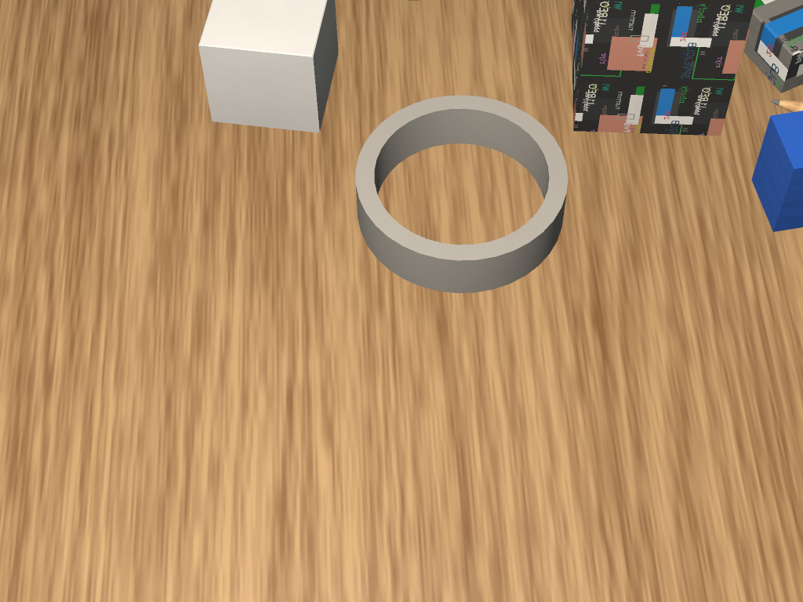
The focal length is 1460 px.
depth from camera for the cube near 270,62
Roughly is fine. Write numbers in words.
Six hundred forty-six millimetres.
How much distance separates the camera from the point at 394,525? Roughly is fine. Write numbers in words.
Five hundred sixty-eight millimetres.
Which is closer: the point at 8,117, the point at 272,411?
The point at 272,411.
